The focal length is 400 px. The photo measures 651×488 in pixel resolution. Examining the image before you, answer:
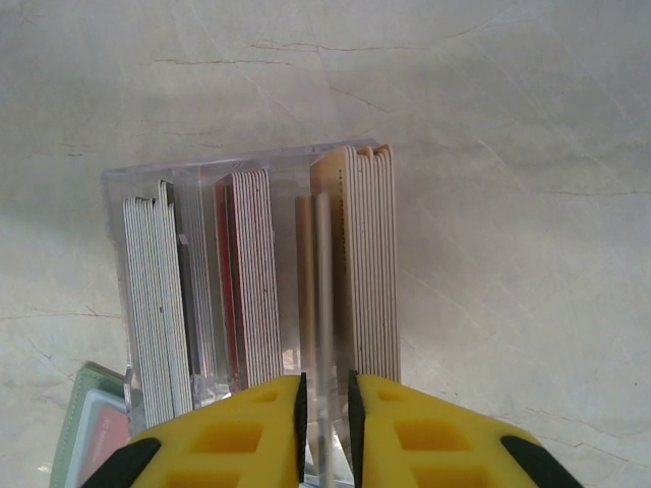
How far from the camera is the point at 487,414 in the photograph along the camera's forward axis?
169 millimetres

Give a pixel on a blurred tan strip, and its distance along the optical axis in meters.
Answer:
[323,296], 0.109 meters

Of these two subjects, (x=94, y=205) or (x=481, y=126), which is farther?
(x=94, y=205)

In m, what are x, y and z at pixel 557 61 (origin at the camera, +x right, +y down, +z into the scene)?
(0.090, -0.070, 0.150)

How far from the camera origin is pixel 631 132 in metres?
0.15

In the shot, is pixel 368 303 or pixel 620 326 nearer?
pixel 368 303

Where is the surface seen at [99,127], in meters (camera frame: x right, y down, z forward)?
(-0.106, -0.056, 0.189)

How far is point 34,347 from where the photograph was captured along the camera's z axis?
21.1cm

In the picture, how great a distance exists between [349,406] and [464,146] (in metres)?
0.11

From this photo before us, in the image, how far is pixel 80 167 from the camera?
19.4 cm

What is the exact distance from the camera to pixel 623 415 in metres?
0.16

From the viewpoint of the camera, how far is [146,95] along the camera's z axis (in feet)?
0.60

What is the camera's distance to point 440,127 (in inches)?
6.31

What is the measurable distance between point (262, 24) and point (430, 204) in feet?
0.34

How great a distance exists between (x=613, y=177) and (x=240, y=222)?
0.14m

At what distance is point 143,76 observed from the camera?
0.597ft

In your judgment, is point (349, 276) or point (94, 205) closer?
point (349, 276)

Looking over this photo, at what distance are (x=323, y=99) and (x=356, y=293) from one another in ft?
0.34
